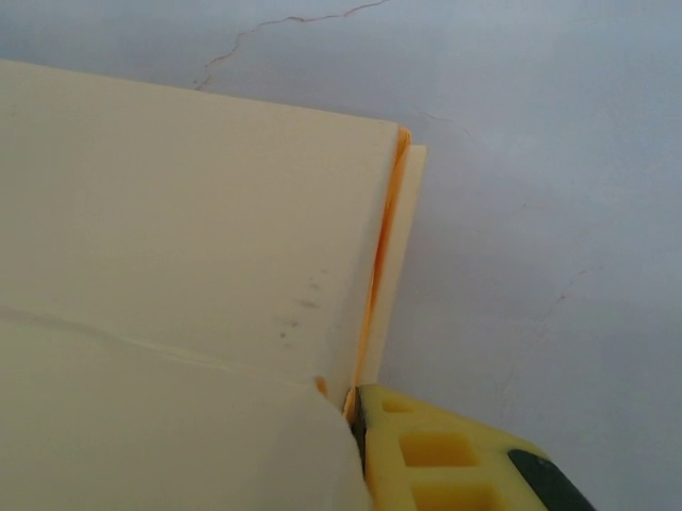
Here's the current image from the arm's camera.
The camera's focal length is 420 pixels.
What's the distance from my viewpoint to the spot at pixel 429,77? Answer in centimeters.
17.8 cm
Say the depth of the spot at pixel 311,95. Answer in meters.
0.177 m
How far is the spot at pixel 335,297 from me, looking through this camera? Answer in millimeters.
100 mm
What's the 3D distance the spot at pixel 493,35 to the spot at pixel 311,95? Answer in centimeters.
8.6 cm
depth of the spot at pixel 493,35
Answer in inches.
7.2 in
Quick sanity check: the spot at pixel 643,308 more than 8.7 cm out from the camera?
Yes
